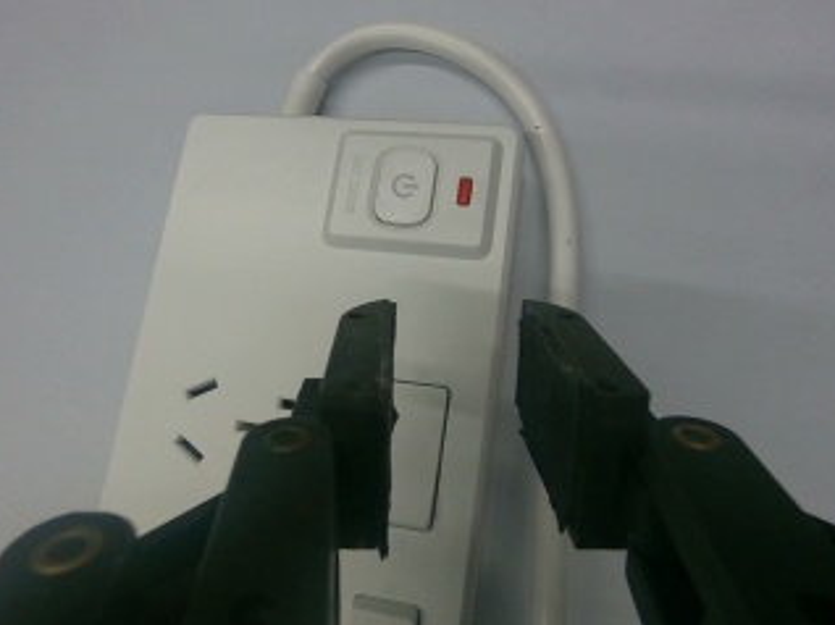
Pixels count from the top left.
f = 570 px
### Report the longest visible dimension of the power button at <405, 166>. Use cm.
1.8 centimeters

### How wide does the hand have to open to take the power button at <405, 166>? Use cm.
1.3 centimeters

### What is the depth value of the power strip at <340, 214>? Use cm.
13.1 centimeters

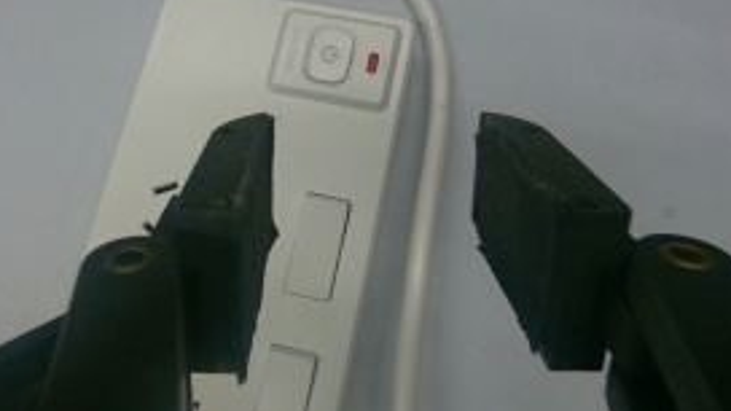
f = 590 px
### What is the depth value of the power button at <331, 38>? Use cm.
18.5 centimeters

